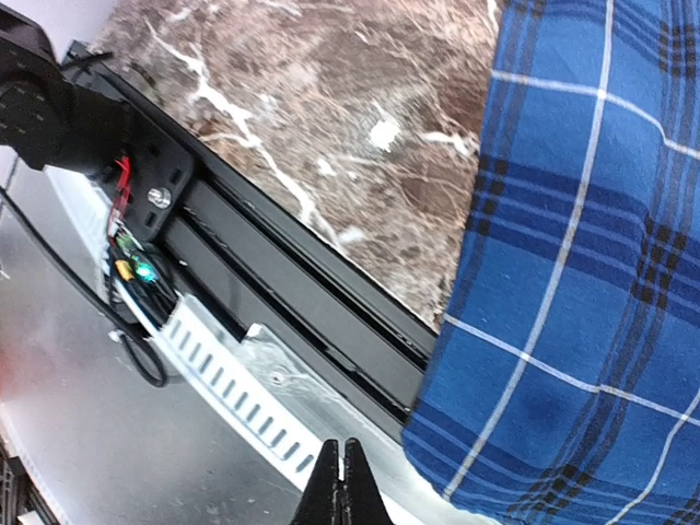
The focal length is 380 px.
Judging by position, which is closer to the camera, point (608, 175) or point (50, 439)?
point (608, 175)

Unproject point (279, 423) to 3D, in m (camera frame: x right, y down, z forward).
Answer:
(-0.036, 0.094, 0.205)

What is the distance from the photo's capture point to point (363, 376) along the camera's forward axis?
0.198 metres

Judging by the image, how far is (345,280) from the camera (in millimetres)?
198

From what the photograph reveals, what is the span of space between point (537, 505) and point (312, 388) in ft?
0.455

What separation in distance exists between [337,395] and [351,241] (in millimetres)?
84

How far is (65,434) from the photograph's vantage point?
284mm

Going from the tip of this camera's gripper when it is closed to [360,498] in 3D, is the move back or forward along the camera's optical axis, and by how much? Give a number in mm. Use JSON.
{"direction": "back", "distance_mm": 29}

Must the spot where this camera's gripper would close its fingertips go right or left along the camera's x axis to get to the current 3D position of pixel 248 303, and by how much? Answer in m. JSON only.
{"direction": "left", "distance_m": 0.054}

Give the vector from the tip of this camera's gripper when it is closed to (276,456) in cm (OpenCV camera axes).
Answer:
(-3.9, 6.5, 11.1)

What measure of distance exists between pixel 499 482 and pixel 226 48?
31.5cm

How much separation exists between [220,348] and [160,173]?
125 mm

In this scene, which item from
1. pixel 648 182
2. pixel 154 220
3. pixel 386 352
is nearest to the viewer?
pixel 648 182

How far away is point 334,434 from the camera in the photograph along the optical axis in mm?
194

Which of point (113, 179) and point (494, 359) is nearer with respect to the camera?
point (494, 359)

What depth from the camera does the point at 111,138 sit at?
22.3cm

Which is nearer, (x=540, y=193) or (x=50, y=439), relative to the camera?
(x=540, y=193)

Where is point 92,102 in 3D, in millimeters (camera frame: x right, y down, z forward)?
(-170, -110, 202)

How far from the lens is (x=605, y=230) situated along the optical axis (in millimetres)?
131

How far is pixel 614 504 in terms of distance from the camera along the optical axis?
0.128 m

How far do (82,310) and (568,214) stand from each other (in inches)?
13.82

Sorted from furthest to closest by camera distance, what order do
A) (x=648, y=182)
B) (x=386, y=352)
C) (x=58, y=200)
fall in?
(x=58, y=200) → (x=386, y=352) → (x=648, y=182)

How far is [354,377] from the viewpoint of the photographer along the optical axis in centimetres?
19.7

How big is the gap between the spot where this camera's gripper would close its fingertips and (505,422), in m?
0.095

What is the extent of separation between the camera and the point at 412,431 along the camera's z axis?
0.171 m

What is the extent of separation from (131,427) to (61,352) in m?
0.115

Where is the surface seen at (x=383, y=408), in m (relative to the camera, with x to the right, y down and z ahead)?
(0.023, 0.078, 0.190)
